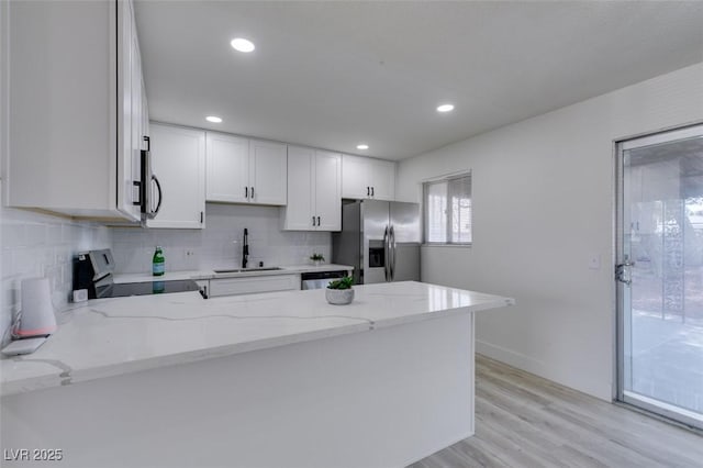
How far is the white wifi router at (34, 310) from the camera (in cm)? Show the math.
Edge pixels: (37, 277), (37, 336)
Actual size ≈ 19.5 cm
Apparent size = 336 − 277 = 59 px
Focal length ≈ 320 px
Distance from the camera = focal length × actual size ÷ apparent size = 320 × 19.5 ÷ 59 = 105.8 cm
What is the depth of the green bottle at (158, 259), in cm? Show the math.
Edge pixels: (158, 246), (158, 276)
Actual size ≈ 30.0 cm
Apparent size = 276 − 246 = 30 px
Distance from the camera = focal length × actual size ÷ apparent size = 320 × 30.0 ÷ 30 = 320.0 cm
